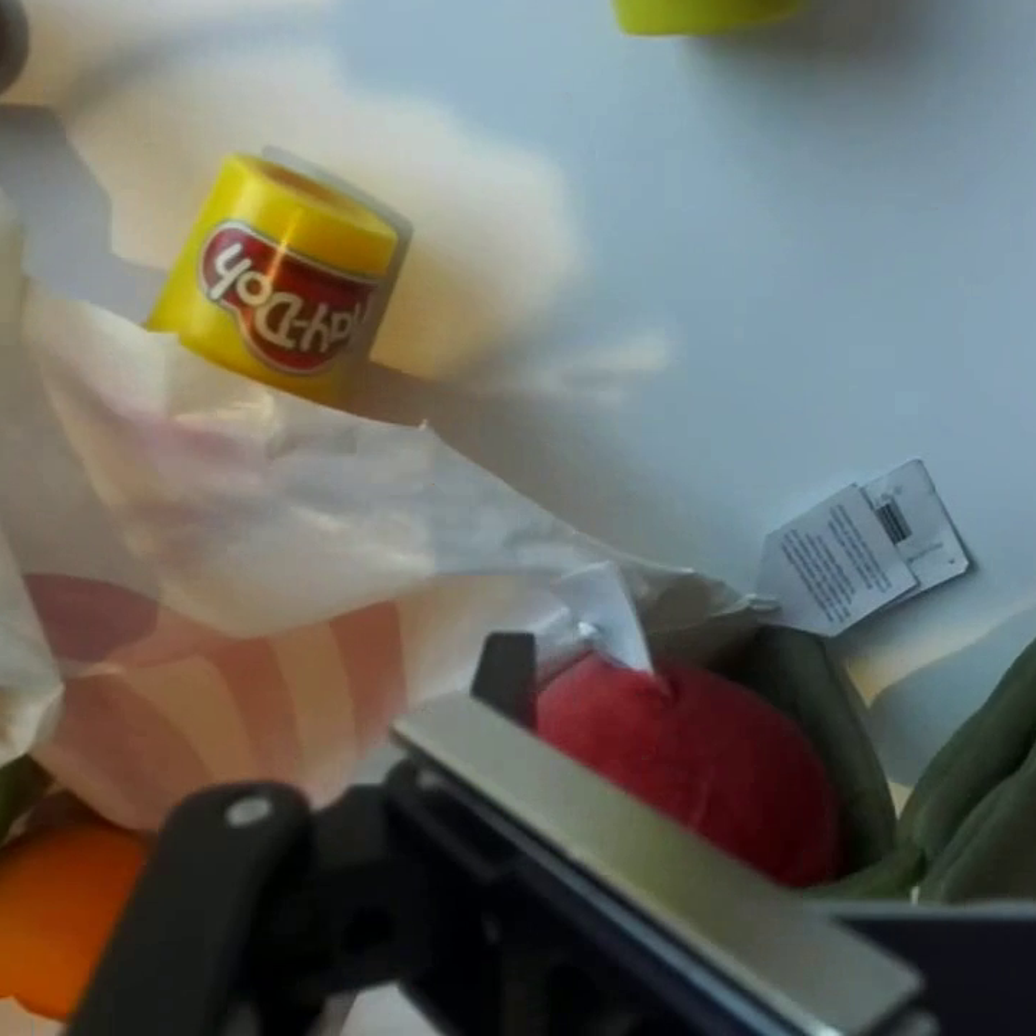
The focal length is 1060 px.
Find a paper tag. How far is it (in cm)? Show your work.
Pixel: (832, 566)
Edge pixels: (779, 602), (887, 535)
Size in the image = √((887 - 779)² + (602 - 535)²) = 127 px
Real size ≈ 3.2 cm
Distance from the camera = focal length · real size / size in the image = 1060 · 3.2 / 127 = 26.7 cm
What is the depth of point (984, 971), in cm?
8.5
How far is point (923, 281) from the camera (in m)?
0.24
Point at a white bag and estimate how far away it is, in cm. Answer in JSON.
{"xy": [20, 508], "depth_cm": 22.3}
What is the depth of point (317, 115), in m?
0.24
